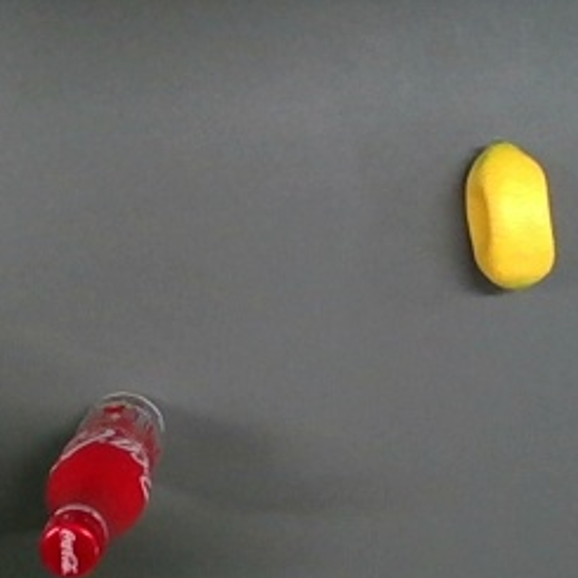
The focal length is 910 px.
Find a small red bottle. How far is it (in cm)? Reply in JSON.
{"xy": [102, 473], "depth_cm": 45.1}
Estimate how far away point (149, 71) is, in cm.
54.9
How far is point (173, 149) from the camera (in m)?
0.556
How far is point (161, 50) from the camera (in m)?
0.547
